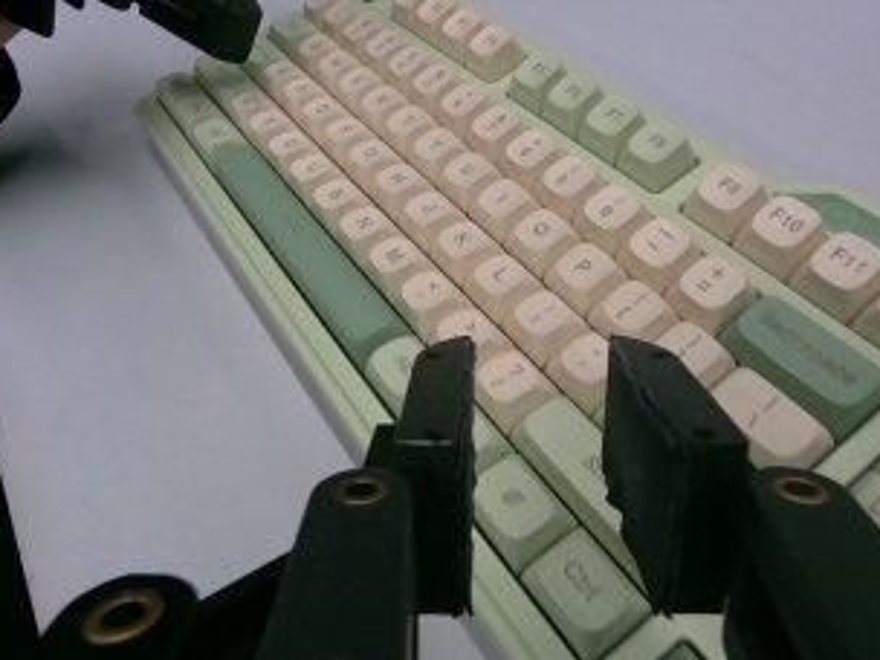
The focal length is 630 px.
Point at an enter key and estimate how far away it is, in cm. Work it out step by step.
Position in the image: (774, 340)
Edges: (745, 314), (870, 412)
Size in pixels = √((870 - 745)² + (412 - 314)²) = 159 px
True size ≈ 3.5 cm
Distance = focal length · true size / size in pixels = 630 · 3.5 / 159 = 13.9 cm
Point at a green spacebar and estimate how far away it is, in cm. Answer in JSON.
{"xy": [360, 319], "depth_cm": 17.9}
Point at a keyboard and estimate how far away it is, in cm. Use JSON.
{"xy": [441, 192], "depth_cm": 21.0}
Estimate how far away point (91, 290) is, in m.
0.241
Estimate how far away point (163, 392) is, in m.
0.208
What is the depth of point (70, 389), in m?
0.214
